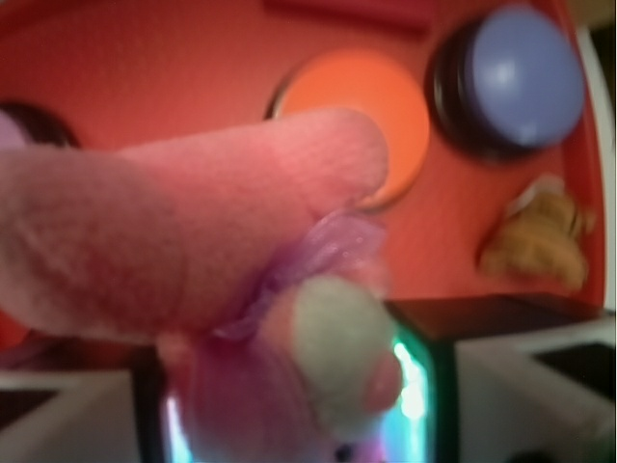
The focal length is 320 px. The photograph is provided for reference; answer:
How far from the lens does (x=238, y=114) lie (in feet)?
0.585

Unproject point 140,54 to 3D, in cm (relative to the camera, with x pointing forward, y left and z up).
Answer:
(17.2, 8.7, 10.3)

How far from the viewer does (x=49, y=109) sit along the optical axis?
0.566ft

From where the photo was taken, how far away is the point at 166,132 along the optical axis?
7.02 inches

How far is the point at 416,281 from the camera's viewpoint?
0.621 ft

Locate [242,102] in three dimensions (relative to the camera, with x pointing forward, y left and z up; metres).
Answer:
(0.177, 0.029, 0.075)

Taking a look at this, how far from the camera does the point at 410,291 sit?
0.190 metres

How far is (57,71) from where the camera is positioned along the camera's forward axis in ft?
0.560

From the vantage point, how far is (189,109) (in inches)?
6.97

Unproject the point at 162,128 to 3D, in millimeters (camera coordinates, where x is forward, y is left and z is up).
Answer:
(178, 74, 61)

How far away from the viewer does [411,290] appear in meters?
0.190

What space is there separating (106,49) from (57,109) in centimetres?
4.5

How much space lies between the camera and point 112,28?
17.0 centimetres
